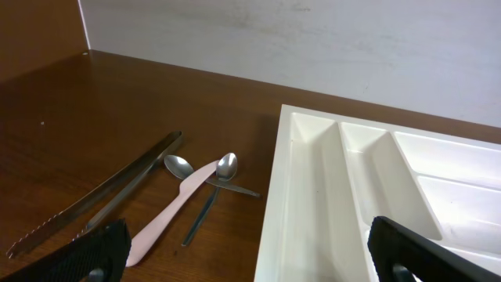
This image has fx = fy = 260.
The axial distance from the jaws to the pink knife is 11.1 centimeters.
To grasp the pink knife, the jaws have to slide left.
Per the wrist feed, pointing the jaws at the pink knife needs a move down.
